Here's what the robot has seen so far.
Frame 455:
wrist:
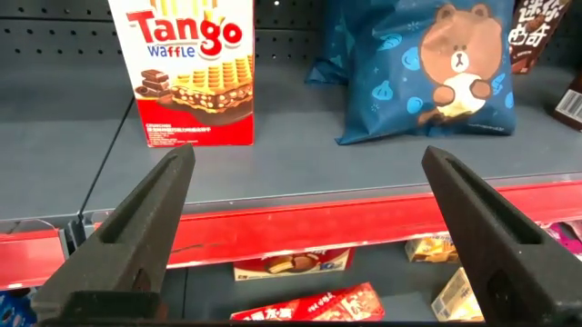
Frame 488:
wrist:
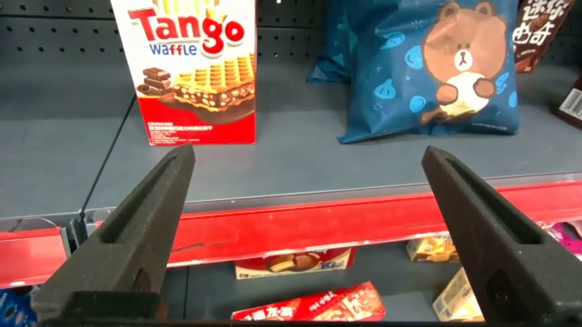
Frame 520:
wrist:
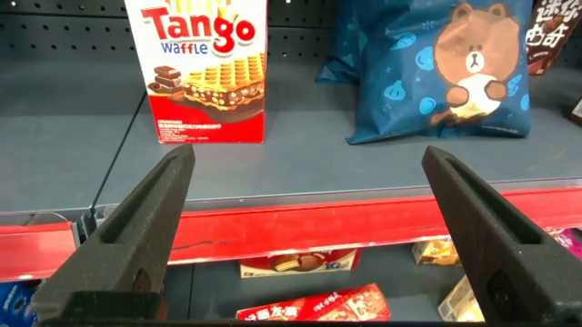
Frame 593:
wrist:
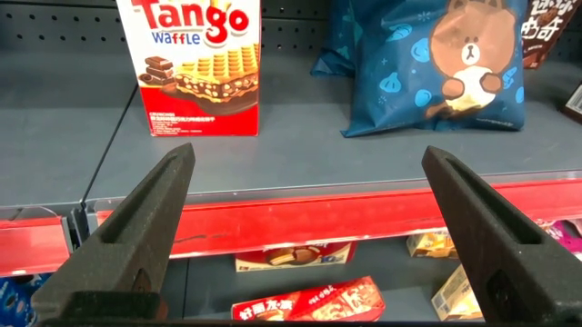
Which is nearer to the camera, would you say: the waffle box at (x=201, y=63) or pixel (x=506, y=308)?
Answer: Pixel (x=506, y=308).
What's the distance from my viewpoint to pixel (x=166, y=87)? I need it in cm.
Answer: I'd estimate 23.7 centimeters.
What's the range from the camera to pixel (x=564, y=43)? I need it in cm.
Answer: It's 52.7 centimeters away.
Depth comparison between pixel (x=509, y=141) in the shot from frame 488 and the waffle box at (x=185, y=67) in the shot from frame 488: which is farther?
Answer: It's pixel (x=509, y=141) in the shot from frame 488.
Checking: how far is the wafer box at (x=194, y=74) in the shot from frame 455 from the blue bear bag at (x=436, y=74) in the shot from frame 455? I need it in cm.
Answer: Around 21.0 centimeters, point to point.
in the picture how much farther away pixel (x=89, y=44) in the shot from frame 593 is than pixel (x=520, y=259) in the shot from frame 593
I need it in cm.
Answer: Roughly 33.5 centimeters.
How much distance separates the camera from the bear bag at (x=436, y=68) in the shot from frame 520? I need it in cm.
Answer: About 25.7 centimeters.
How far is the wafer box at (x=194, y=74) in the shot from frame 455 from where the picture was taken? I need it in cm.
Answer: Roughly 23.2 centimeters.
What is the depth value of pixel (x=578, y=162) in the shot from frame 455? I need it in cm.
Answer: Approximately 29.6 centimeters.
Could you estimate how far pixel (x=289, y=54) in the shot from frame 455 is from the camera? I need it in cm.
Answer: Maybe 46.5 centimeters.
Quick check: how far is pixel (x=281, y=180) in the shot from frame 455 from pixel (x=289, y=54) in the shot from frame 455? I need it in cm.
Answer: Somewhere around 29.0 centimeters.
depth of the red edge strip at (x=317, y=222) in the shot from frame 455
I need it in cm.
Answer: Around 23.5 centimeters.
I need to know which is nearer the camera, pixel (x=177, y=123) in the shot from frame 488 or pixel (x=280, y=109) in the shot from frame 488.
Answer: The nearer one is pixel (x=177, y=123) in the shot from frame 488.
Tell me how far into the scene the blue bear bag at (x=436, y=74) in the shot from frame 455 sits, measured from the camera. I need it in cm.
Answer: That's 26.2 centimeters.
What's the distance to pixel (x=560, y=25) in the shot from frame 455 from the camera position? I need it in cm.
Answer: The depth is 51.6 centimeters.
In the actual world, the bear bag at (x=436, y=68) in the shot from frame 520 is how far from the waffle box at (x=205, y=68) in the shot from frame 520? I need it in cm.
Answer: About 19.7 centimeters, straight-line.
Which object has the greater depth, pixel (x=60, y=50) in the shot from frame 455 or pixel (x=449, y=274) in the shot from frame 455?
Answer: Pixel (x=449, y=274) in the shot from frame 455 lies farther out.
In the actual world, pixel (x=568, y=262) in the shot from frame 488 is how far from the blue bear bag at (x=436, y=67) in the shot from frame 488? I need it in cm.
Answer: 22.9 centimeters
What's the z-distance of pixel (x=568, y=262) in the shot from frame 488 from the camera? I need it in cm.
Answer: Around 6.9 centimeters.
